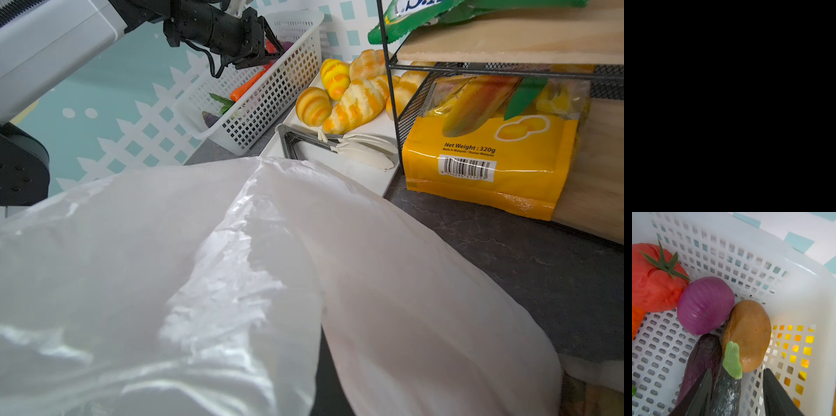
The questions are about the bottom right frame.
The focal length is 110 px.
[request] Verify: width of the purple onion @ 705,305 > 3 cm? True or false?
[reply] true
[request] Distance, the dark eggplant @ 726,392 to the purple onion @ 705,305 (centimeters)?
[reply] 8.3 cm
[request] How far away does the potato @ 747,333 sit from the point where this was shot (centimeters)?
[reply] 13.1 cm
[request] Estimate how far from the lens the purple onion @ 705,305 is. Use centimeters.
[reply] 12.1 cm
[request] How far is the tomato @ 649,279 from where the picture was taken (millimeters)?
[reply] 113 mm
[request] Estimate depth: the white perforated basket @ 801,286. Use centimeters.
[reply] 12.2 cm
